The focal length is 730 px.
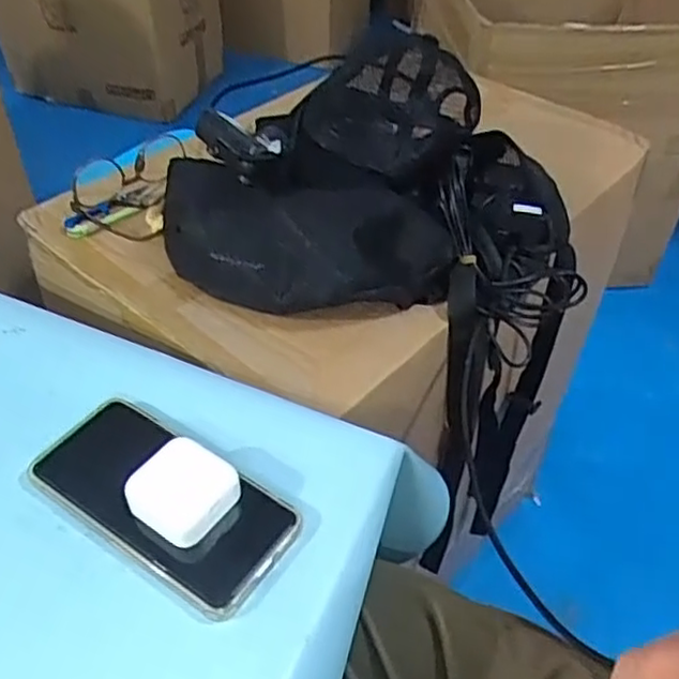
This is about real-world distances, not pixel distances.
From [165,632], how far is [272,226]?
33.6cm

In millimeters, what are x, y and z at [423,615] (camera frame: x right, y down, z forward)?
(60, 197, 520)

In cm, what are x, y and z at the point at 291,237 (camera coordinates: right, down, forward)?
(-4.0, -8.5, 60.9)

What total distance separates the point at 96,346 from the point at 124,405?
0.08 meters

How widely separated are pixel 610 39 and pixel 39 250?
3.454 feet

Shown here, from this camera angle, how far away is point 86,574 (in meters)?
0.42

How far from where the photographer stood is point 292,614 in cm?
40.1

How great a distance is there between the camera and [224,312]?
634mm

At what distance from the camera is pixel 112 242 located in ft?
2.25

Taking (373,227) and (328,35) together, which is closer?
(373,227)

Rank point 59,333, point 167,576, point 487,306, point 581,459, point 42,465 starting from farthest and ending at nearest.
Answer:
1. point 581,459
2. point 487,306
3. point 59,333
4. point 42,465
5. point 167,576

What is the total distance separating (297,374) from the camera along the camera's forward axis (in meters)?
0.58

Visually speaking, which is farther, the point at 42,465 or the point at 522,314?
the point at 522,314

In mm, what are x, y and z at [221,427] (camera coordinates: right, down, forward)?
(-81, 60, 496)

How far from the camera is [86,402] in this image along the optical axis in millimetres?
508

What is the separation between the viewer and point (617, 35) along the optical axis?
4.179 ft

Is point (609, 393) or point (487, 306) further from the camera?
point (609, 393)

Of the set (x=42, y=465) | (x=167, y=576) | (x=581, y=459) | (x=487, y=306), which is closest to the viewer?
(x=167, y=576)

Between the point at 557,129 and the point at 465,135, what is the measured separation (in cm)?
24.9

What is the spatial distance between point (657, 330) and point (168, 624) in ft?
4.83

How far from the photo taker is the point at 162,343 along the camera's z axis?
61.4 centimetres

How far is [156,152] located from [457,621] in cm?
54.0

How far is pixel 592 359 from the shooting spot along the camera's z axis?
1.52 meters
